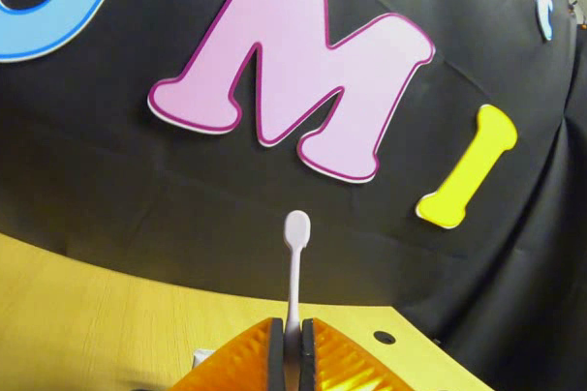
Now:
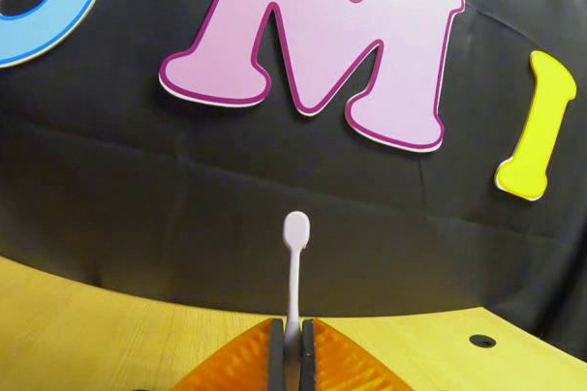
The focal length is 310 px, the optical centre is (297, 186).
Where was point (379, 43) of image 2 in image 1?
[341, 89]
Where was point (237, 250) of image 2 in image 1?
[191, 242]
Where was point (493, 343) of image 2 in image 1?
[393, 340]
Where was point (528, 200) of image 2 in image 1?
[443, 228]
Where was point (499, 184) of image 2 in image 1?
[418, 212]
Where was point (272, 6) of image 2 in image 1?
[256, 45]
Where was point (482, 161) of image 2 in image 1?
[408, 191]
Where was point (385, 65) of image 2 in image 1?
[340, 109]
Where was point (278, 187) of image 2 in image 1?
[233, 197]
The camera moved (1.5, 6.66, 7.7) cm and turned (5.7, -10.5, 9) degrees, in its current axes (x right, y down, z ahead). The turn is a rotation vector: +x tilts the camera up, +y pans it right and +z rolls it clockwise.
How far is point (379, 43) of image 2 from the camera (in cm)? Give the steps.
In image 1: (341, 89)
Lens distortion: too large to triangulate
Depth ≈ 31.7 cm
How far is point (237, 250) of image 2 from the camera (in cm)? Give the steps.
In image 1: (191, 242)
Lens distortion: too large to triangulate
Depth ≈ 36.4 cm
